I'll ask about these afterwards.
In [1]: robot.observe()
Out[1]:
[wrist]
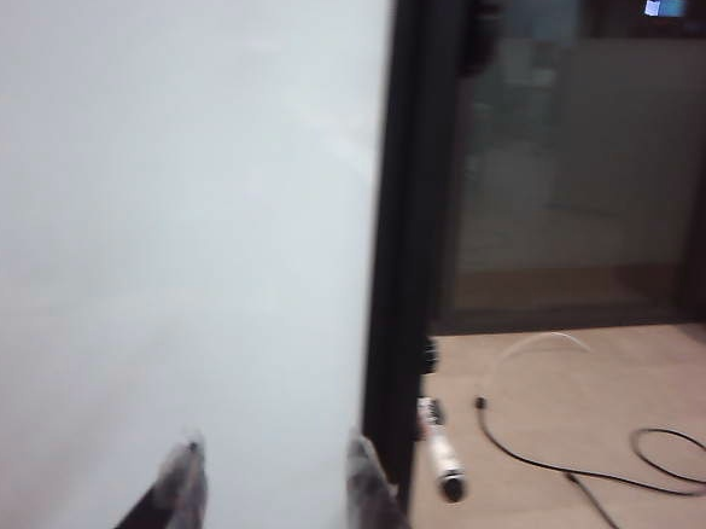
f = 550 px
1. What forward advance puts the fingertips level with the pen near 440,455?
roughly 162 mm
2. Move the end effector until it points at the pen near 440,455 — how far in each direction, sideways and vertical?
right: 77 mm, then down: 214 mm
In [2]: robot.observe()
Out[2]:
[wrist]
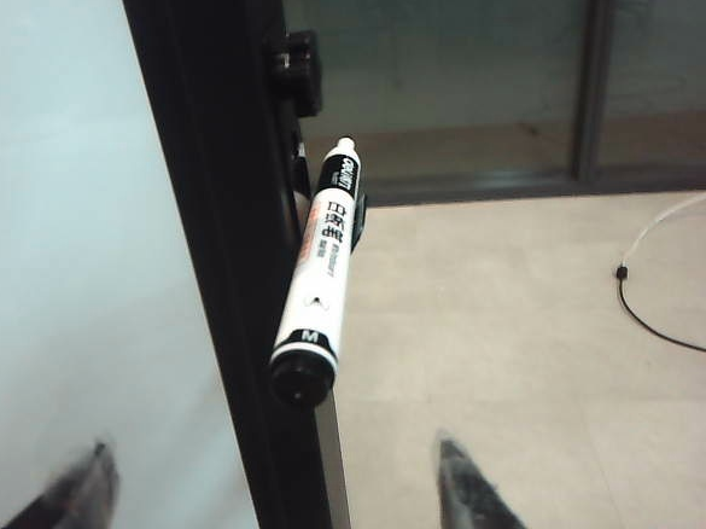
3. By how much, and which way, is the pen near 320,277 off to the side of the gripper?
right: 6 mm
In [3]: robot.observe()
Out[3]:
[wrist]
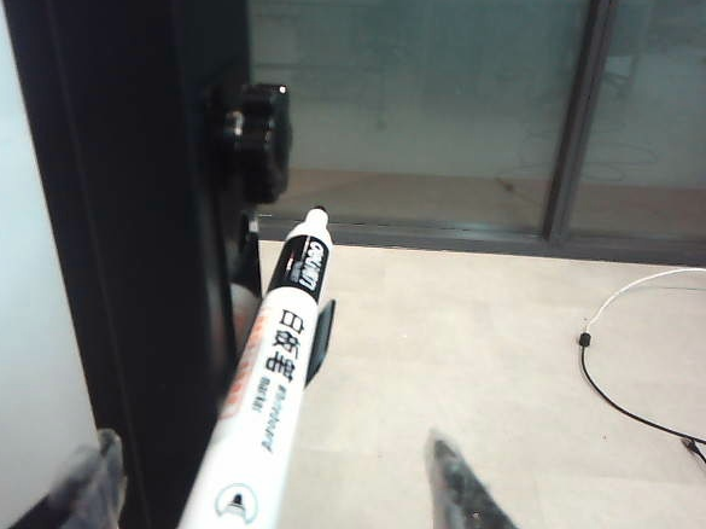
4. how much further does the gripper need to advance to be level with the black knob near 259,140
roughly 23 mm
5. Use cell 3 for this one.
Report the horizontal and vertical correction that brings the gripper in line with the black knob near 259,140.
left: 3 mm, then up: 48 mm
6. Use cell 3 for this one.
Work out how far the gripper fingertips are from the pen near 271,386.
roughly 13 mm
